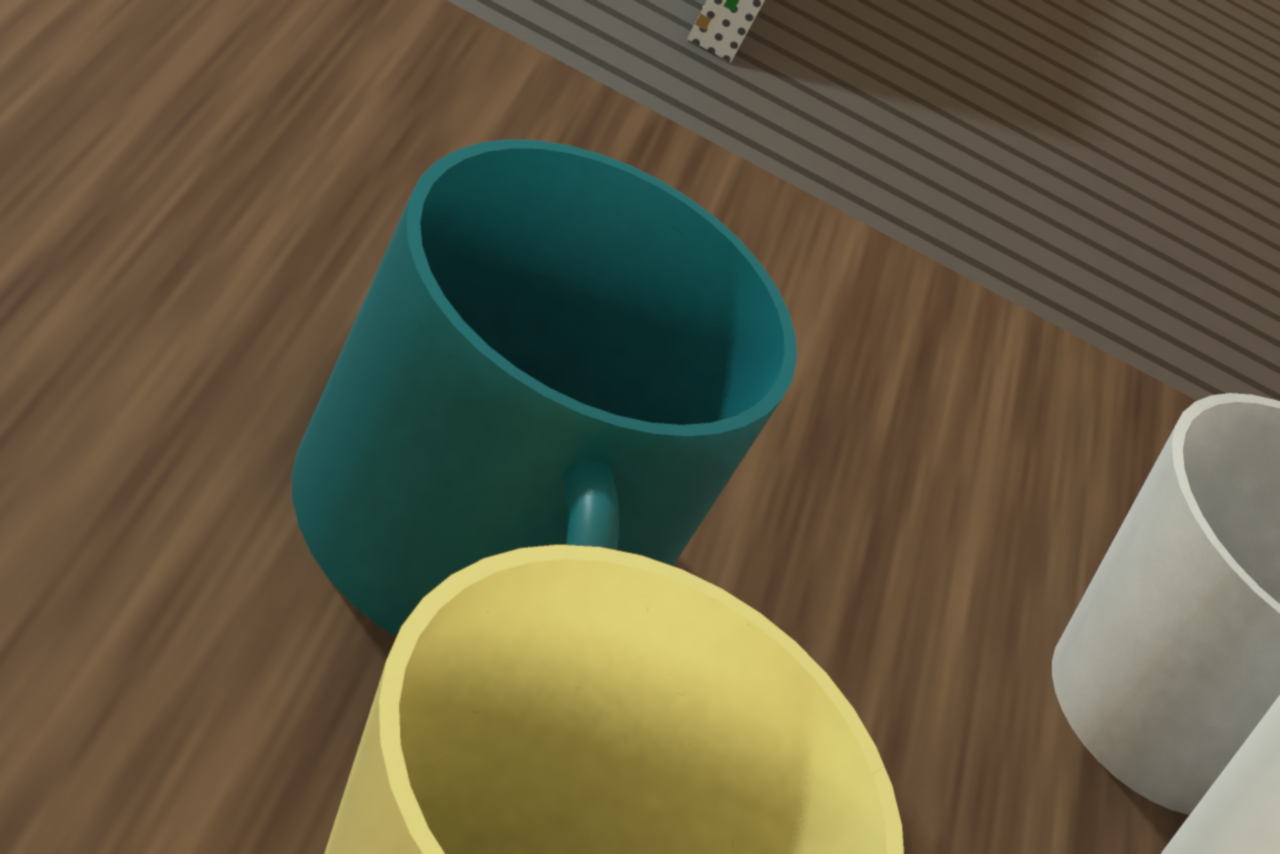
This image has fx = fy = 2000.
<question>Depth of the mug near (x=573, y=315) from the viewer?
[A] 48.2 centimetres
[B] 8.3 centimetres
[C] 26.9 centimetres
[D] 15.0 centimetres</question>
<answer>[A] 48.2 centimetres</answer>
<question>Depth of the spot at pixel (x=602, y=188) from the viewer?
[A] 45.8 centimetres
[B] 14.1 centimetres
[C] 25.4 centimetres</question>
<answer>[A] 45.8 centimetres</answer>
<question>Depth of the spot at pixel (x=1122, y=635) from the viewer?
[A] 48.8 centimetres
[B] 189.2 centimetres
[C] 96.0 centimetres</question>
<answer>[A] 48.8 centimetres</answer>
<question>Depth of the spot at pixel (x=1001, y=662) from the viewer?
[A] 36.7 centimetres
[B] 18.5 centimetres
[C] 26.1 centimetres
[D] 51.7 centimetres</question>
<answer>[D] 51.7 centimetres</answer>
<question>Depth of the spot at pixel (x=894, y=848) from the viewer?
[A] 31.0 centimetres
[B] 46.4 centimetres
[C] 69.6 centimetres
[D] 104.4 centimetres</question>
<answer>[A] 31.0 centimetres</answer>
